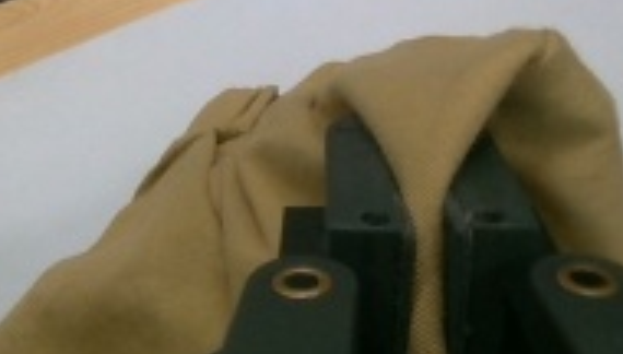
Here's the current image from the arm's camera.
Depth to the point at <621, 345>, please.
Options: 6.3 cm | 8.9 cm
6.3 cm
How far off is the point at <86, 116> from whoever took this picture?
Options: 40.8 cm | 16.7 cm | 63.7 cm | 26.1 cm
40.8 cm
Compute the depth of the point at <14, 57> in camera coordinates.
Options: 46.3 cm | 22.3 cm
46.3 cm
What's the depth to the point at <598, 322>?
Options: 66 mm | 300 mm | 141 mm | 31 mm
66 mm
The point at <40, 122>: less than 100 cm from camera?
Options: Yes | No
Yes
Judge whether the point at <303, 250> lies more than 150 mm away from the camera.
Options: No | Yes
No
